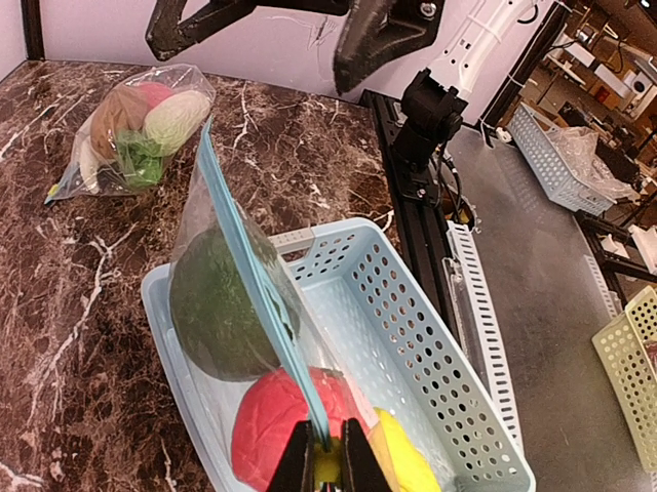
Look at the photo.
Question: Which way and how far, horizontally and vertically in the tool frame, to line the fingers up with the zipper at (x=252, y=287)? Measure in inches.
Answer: It's 0.9 in left and 1.3 in up in the gripper's frame.

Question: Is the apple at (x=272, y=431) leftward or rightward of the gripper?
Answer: Looks like left.

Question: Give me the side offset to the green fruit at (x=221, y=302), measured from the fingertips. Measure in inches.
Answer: Roughly 1.7 in left.

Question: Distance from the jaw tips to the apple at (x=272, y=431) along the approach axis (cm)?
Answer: Still 2.0 cm.

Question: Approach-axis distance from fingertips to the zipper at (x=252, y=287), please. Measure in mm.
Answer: Estimated 27 mm.

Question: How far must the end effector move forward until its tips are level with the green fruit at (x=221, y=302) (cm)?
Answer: 5.5 cm along the approach axis.

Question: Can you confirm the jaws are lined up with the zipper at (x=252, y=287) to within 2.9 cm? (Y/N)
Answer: N.

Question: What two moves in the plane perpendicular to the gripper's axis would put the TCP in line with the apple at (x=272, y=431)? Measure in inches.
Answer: To line the gripper up with the apple at (x=272, y=431) in its own frame, it should move 0.8 in left and 1.1 in down.

